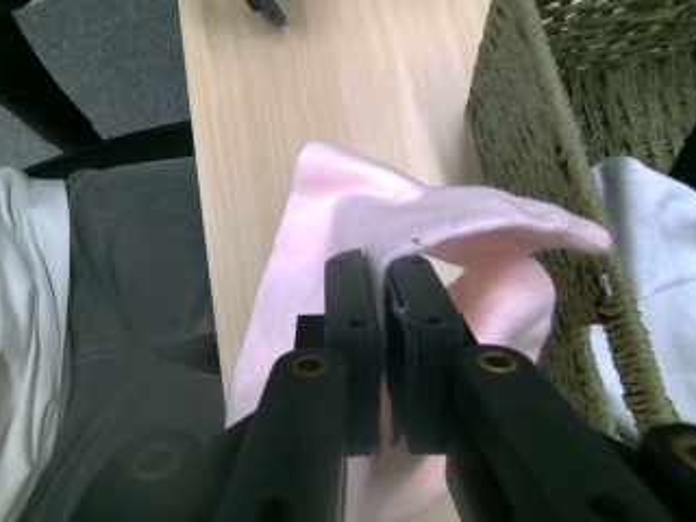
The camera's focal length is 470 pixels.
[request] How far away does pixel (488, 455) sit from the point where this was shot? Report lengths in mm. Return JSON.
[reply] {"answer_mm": 61}
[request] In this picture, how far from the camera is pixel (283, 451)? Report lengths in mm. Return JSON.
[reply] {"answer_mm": 54}
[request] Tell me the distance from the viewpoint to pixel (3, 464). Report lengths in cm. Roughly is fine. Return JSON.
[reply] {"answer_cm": 32}
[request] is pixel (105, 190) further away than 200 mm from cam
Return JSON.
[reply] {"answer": true}
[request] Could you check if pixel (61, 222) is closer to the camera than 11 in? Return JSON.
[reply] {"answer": false}
